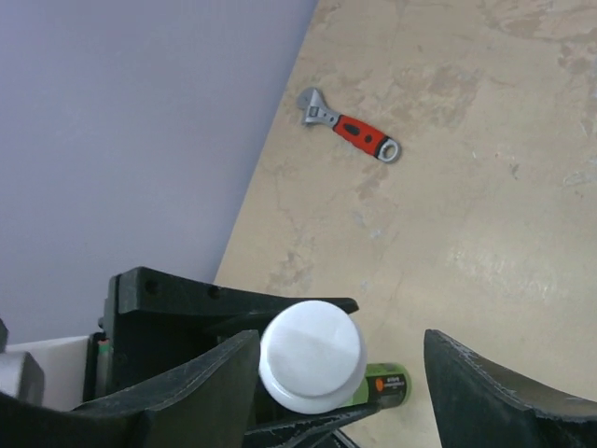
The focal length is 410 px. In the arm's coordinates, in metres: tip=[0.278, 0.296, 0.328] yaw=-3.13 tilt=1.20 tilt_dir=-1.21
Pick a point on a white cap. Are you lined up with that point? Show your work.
White cap: pixel (313, 357)
Where the gripper would land if lowered straight down: (563, 350)
Error right in the picture: about -0.023 m
Error up in the picture: about -0.010 m
Picture right, in the arm's axes = (cos(yaw), sin(yaw)) = (cos(-3.13), sin(-3.13)) = (-1.000, -0.012)
Picture up, in the arm's axes = (-sin(yaw), cos(yaw)) = (0.012, -1.000)
Move = error right * picture right + error up * picture up = -0.023 * (-1.000, -0.012) + (-0.010) * (0.012, -1.000) = (0.023, 0.010) m
New position = tip + move = (0.278, 0.296) + (0.023, 0.010) = (0.301, 0.306) m
Length of the move = sqrt(0.023^2 + 0.010^2) = 0.025 m
Lined up (within 0.02 m)? 0.025 >= 0.02, so no
